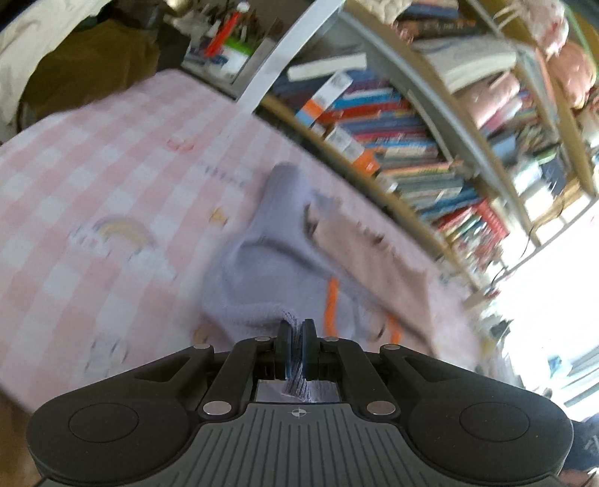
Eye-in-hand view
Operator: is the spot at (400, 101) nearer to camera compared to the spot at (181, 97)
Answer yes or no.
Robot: No.
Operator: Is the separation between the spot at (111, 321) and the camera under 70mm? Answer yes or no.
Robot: No.
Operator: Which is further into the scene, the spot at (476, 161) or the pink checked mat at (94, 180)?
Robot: The spot at (476, 161).
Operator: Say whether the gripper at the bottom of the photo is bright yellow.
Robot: No, it's black and grey.
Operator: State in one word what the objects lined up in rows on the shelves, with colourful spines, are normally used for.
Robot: Reading
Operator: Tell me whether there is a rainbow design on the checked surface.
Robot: Yes, a pale rainbow with clouds is printed on it.
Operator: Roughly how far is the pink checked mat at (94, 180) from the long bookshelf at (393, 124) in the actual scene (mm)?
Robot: 632mm.
